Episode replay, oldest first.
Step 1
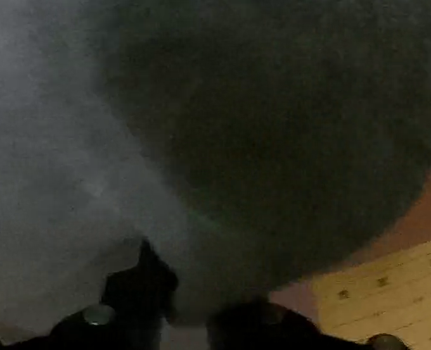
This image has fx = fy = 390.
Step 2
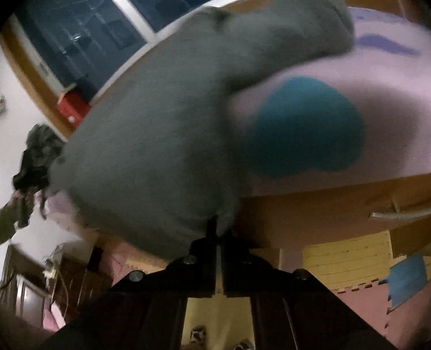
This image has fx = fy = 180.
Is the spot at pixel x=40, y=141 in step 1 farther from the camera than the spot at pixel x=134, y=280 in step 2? yes
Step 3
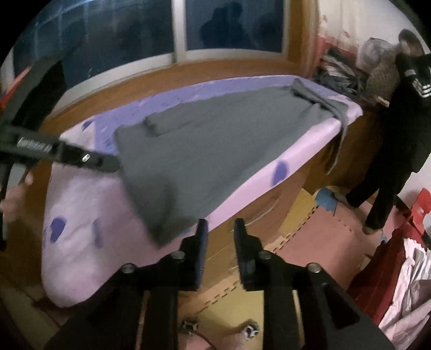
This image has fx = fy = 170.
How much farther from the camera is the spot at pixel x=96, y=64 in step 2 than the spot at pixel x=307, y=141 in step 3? 28.3 centimetres
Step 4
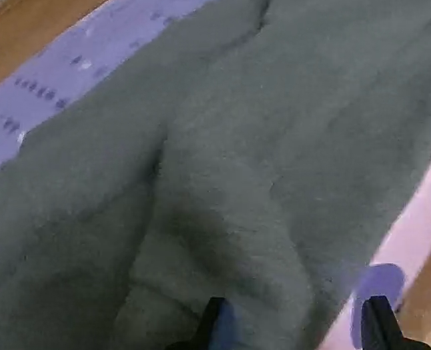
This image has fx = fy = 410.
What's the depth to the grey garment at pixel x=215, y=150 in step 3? 23.7 centimetres
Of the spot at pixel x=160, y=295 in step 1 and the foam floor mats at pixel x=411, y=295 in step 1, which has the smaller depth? the spot at pixel x=160, y=295 in step 1
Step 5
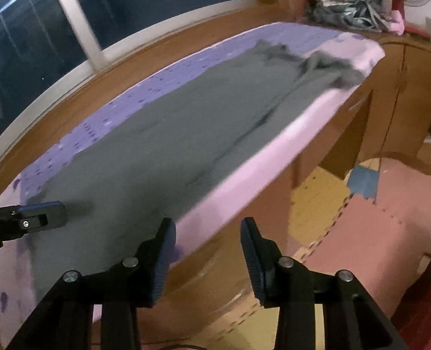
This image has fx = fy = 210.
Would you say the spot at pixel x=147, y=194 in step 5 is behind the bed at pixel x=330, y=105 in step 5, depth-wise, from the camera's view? no
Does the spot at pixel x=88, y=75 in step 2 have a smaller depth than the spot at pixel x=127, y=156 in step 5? no
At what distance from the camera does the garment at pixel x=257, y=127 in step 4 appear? 19.6 centimetres
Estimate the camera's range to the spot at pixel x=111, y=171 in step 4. 20.8 centimetres
